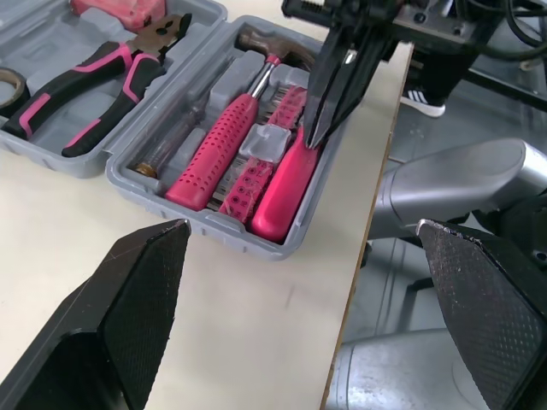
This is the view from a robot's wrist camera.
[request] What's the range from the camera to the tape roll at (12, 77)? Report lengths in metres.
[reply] Close to 0.221 metres.
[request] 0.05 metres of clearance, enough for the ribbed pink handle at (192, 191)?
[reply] Yes
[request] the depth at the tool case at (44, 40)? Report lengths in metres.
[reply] 0.247 metres or so.
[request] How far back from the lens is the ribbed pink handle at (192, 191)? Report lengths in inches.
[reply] Roughly 7.6 inches.
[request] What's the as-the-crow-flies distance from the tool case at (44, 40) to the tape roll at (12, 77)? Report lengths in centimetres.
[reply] Straight line: 4.6 centimetres.
